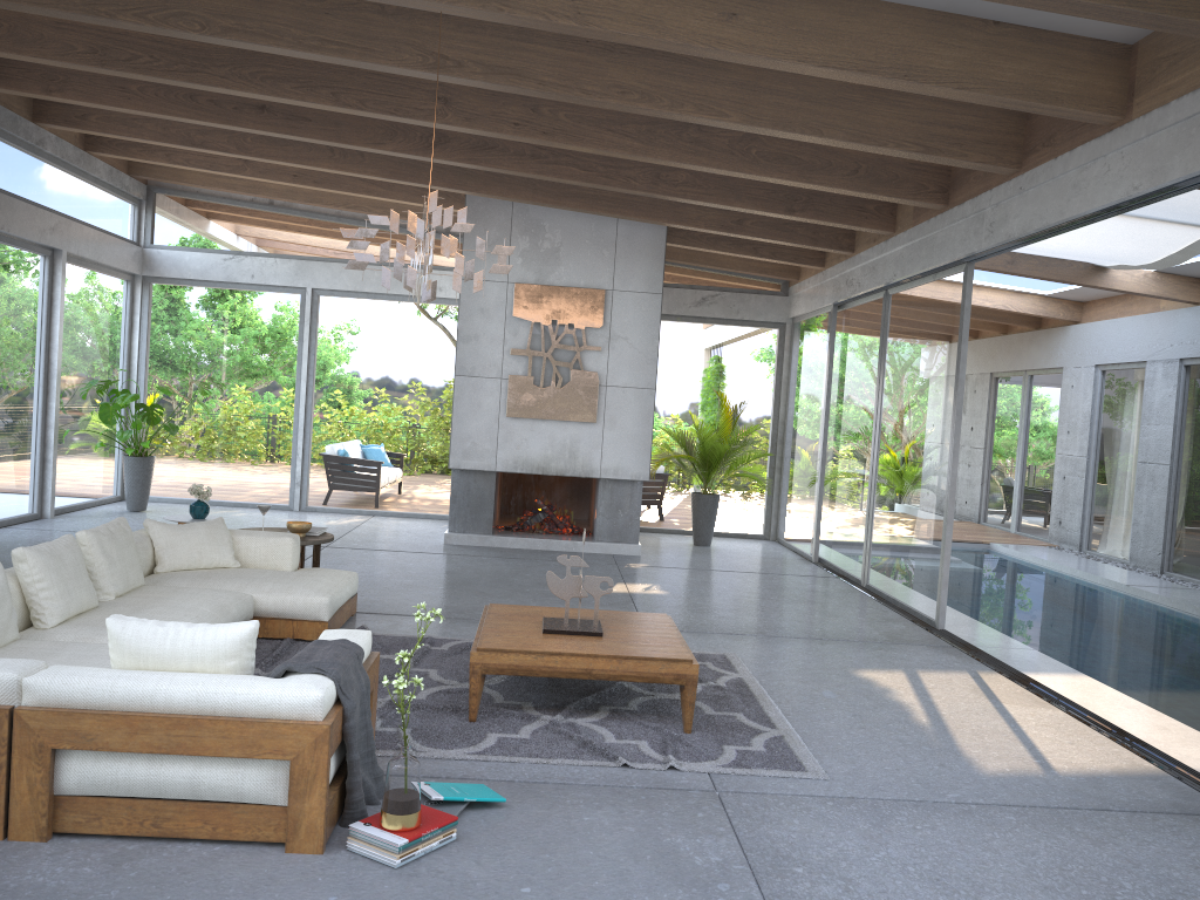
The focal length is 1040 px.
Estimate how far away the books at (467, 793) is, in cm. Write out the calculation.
Edges: (420, 791), (498, 793)
True span ≈ 28.4 cm
Span in the image = √((498 − 420)² + (793 − 791)²) = 78 px
Distance = focal length × true span / span in the image = 1040 × 28.4 / 78 = 378.7 cm
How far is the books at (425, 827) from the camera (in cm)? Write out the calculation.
Edges: (352, 832), (457, 817)
True span ≈ 34.9 cm
Span in the image = √((457 − 352)² + (832 − 817)²) = 106 px
Distance = focal length × true span / span in the image = 1040 × 34.9 / 106 = 342.4 cm
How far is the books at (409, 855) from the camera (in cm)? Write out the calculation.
Edges: (346, 845), (456, 838)
True span ≈ 36.1 cm
Span in the image = √((456 − 346)² + (845 − 838)²) = 110 px
Distance = focal length × true span / span in the image = 1040 × 36.1 / 110 = 341.3 cm
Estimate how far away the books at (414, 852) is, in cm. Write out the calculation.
Edges: (346, 844), (456, 838)
True span ≈ 36.2 cm
Span in the image = √((456 − 346)² + (844 − 838)²) = 110 px
Distance = focal length × true span / span in the image = 1040 × 36.2 / 110 = 342.3 cm
